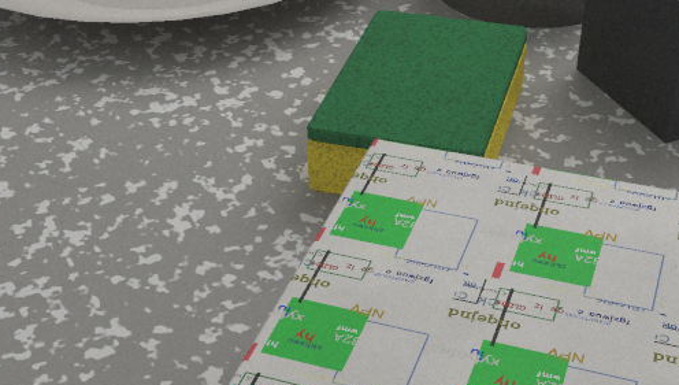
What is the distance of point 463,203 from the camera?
362 mm

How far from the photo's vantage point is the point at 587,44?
1.754 ft

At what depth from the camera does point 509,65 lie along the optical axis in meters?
0.490

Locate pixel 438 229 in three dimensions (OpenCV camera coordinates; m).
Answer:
(0.030, 0.011, 0.351)

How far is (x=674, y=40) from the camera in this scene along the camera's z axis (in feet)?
1.557

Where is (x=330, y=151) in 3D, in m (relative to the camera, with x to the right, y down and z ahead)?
(-0.004, -0.016, 0.455)

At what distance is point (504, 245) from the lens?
1.130 ft

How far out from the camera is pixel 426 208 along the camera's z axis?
0.360 meters

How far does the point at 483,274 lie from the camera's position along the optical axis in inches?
13.13

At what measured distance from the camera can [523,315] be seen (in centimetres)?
31.9

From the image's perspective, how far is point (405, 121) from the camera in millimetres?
455

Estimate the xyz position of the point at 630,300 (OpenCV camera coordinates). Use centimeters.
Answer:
(8.0, 3.0, 32.4)
